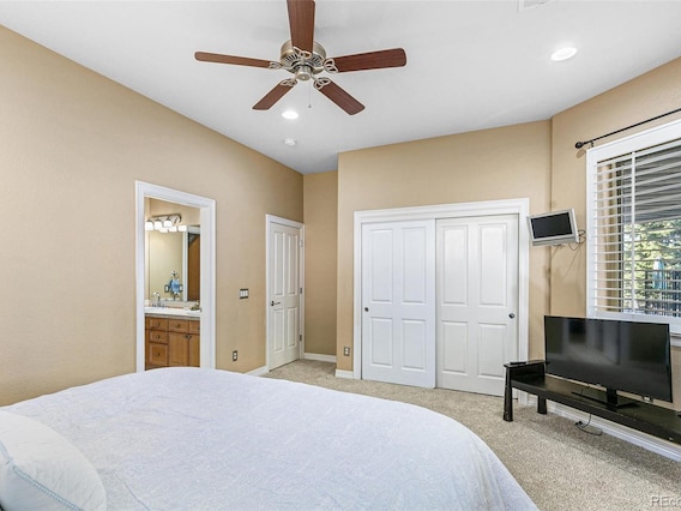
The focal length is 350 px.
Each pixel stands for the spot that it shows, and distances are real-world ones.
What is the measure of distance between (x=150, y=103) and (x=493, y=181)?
3374 mm

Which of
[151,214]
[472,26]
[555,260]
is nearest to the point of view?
[472,26]

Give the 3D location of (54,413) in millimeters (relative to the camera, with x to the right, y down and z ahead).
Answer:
(-1261, 696, 1571)

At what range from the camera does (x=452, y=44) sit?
234 cm

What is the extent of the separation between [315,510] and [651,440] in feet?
9.61

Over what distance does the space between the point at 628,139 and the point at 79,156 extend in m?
4.13

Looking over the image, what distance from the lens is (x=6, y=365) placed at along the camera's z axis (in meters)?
2.12

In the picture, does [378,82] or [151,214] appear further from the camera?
[151,214]

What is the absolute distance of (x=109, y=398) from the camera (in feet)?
5.74

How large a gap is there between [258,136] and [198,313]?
203 cm

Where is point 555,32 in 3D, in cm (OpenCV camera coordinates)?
(136, -140, 221)

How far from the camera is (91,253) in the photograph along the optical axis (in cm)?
260

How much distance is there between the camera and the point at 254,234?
4.39 m

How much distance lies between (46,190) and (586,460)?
4.09 meters

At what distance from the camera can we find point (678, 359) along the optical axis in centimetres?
245

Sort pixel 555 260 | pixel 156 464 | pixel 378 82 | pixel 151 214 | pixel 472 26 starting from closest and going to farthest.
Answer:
pixel 156 464 → pixel 472 26 → pixel 378 82 → pixel 555 260 → pixel 151 214

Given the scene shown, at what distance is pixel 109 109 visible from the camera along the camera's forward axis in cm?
274

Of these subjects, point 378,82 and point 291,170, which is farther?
point 291,170

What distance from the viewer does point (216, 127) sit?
3687 millimetres

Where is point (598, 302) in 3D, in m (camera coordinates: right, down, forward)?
(2.19, 0.40, 2.98)

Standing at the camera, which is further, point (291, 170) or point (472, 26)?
point (291, 170)

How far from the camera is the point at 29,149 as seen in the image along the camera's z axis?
2265 mm

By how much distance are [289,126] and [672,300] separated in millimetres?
3517
